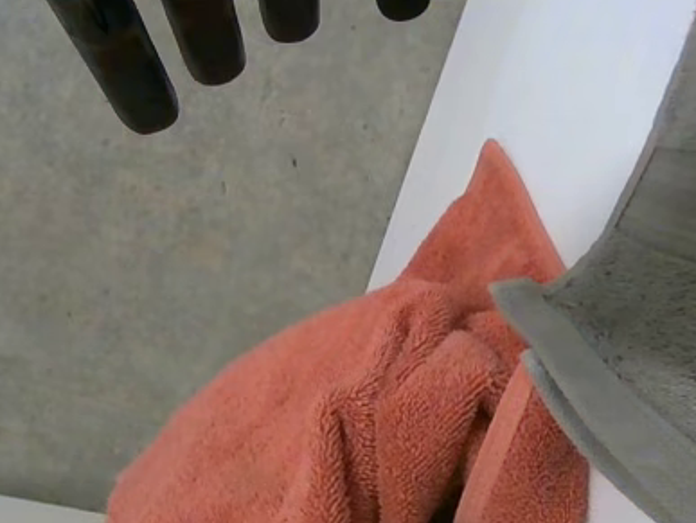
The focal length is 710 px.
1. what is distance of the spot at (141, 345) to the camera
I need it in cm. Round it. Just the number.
65
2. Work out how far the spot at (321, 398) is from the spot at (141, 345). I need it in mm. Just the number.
420
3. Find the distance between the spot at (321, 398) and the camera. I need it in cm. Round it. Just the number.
27
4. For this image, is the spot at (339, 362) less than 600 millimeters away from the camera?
Yep.
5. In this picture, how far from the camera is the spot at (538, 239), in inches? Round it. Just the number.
13
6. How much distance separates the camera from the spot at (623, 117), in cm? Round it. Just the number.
30
